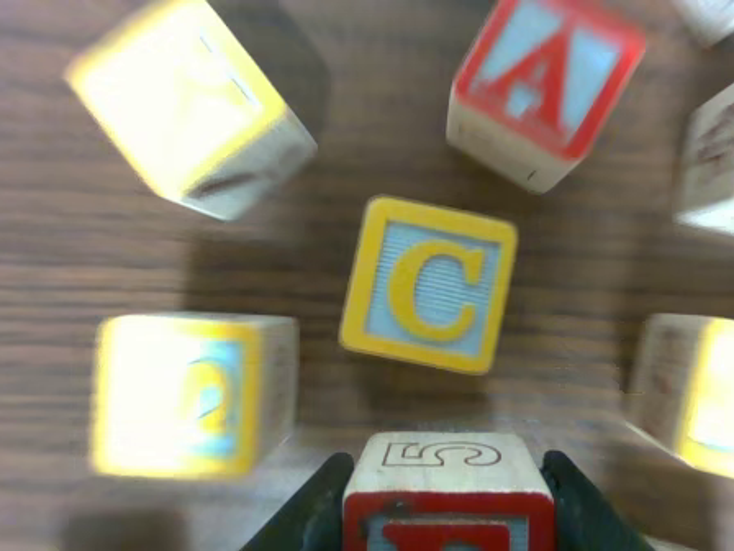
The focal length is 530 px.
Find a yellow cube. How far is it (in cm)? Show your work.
Pixel: (433, 253)
Opposite edges: (413, 361), (444, 208)
Size in the image = √((444 − 413)² + (361 − 208)²) = 156 px
True size ≈ 3.0 cm
Distance from the camera = focal length × true size ÷ size in the image = 530 × 3.0 ÷ 156 = 10.2 cm
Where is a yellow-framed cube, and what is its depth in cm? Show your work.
Pixel: (194, 369)
Opposite edges: (191, 478), (198, 314)
Size in the image = √((198 − 191)² + (478 − 314)²) = 164 px
True size ≈ 3.2 cm
Distance from the camera = focal length × true size ÷ size in the image = 530 × 3.2 ÷ 164 = 10.3 cm
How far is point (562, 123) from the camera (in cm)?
10.4
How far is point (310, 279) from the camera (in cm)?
13.3
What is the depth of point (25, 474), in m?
0.131
